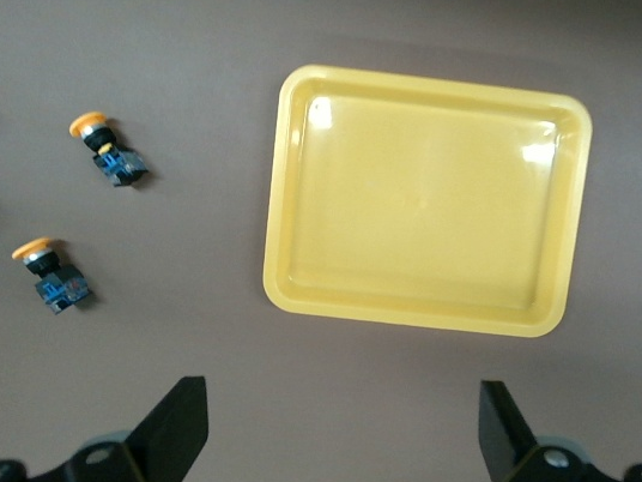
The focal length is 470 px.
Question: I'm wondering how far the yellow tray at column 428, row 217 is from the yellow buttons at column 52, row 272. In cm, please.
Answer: approx 42.0 centimeters

